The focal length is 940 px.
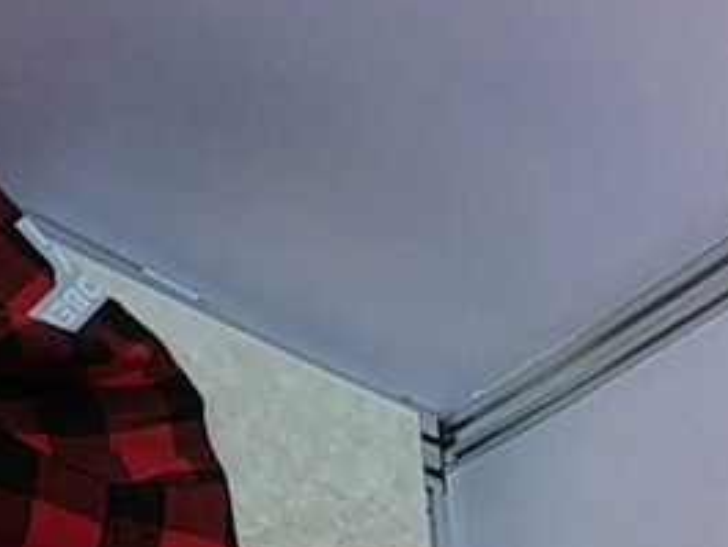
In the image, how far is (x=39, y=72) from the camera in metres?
0.48

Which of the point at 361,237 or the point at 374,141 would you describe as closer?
the point at 374,141

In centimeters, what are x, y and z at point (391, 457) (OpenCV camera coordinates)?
(1.9, 12.9, 65.1)

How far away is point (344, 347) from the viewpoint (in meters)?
0.67

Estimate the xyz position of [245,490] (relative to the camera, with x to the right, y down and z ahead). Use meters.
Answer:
(-0.070, 0.129, 0.544)

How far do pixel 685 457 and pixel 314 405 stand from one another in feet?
0.82

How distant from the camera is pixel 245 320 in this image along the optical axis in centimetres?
62.9

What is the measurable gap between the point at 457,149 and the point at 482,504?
0.993 feet

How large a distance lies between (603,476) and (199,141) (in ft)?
1.17

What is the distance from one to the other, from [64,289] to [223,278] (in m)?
0.11

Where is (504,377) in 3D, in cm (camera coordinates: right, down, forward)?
(10.7, 7.9, 70.5)

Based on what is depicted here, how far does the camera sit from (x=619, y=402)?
2.125ft

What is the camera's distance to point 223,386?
576mm

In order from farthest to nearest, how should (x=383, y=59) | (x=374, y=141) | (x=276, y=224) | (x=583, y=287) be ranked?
(x=583, y=287), (x=276, y=224), (x=374, y=141), (x=383, y=59)

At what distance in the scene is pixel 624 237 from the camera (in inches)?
23.60

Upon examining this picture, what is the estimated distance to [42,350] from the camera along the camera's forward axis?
43.9 cm

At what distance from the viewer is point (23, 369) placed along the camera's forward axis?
0.45 m

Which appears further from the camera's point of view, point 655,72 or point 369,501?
point 369,501

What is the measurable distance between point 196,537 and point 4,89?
0.866ft

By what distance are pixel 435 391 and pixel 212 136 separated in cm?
28.9

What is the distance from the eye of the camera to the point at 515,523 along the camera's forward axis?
67.0 cm

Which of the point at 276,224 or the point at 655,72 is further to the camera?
the point at 276,224

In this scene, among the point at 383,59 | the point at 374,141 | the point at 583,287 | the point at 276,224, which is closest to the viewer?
the point at 383,59
